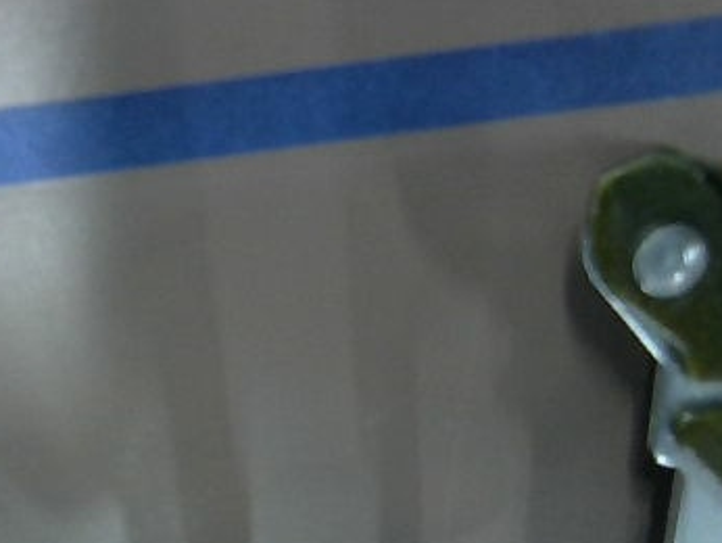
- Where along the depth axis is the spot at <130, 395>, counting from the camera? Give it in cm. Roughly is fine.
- 14 cm
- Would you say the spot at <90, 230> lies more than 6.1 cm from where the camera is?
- yes
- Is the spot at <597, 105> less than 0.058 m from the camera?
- no
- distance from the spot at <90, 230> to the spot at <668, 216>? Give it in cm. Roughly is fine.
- 7 cm
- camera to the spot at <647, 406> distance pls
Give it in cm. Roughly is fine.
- 15 cm
